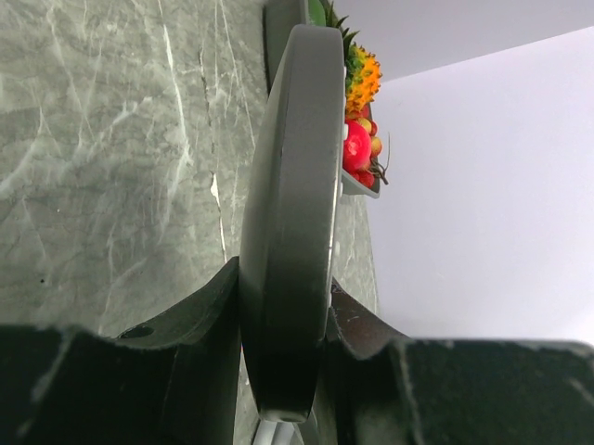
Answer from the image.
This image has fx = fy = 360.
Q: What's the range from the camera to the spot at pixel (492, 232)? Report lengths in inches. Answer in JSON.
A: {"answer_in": 31.3}
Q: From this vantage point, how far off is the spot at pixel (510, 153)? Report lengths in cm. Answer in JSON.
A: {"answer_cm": 77.8}
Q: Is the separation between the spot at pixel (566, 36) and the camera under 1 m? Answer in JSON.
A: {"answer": true}
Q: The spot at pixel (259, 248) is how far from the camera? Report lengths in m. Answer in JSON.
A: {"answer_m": 0.075}
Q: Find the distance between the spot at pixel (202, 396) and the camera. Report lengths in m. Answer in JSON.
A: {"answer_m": 0.071}
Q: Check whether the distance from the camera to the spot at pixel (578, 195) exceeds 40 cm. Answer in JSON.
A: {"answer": true}
